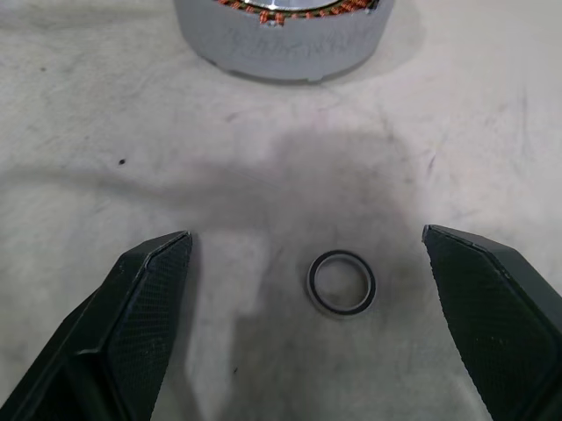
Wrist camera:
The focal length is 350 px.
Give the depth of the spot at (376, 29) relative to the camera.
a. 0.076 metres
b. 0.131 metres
b. 0.131 metres
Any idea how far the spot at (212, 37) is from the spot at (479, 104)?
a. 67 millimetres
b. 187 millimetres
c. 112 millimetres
c. 112 millimetres
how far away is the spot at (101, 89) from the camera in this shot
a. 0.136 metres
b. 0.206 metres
a. 0.136 metres
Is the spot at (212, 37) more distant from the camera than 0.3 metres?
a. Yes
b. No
b. No
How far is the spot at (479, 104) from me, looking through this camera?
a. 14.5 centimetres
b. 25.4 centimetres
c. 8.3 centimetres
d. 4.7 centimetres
a. 14.5 centimetres
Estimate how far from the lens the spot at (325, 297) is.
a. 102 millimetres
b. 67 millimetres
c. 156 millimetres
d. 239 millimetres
a. 102 millimetres
